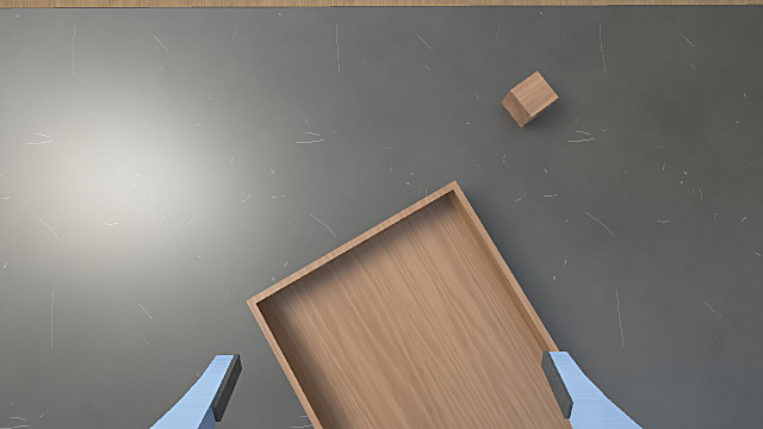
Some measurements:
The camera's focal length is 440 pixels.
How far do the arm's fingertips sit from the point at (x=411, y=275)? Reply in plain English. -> Straight-line range from the fingertips to the point at (x=411, y=275): 14.3 cm.
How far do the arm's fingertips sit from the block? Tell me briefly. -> Straight-line range from the fingertips to the block: 20.0 cm.
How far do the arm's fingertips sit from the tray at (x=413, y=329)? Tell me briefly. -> Straight-line range from the fingertips to the tray: 14.2 cm.
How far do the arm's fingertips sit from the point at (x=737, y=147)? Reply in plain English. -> Straight-line range from the fingertips to the point at (x=737, y=147): 29.4 cm.
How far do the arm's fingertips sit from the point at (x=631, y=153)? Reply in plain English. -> Straight-line range from the fingertips to the point at (x=631, y=153): 24.0 cm.
